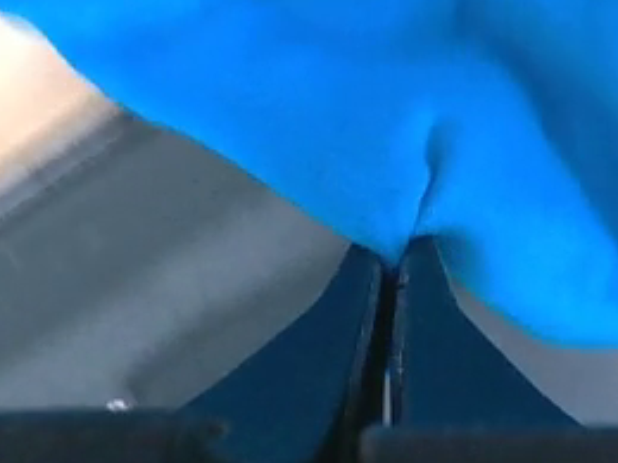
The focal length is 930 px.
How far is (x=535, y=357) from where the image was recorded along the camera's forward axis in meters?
0.367

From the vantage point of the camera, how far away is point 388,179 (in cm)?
14.3

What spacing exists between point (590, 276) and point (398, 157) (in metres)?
0.037

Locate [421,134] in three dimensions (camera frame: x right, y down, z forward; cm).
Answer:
(1.8, -1.5, 14.5)

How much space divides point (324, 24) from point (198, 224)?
0.341 feet

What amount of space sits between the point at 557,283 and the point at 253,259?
0.525 ft

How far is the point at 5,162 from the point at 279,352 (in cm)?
18.0

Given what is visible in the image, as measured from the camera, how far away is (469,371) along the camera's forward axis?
0.089 meters

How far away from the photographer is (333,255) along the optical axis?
1.010 ft

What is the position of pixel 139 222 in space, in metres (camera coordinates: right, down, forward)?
(-0.048, -0.003, 0.279)

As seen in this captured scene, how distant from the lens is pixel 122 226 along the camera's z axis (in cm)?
27.8

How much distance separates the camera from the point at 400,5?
199mm

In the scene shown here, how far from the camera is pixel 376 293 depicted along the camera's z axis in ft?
0.374

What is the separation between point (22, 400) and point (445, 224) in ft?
0.645

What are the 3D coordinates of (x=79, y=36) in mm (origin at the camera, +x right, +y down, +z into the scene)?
(-52, -44, 216)

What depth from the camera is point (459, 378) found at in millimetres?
87

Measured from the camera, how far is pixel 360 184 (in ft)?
0.471
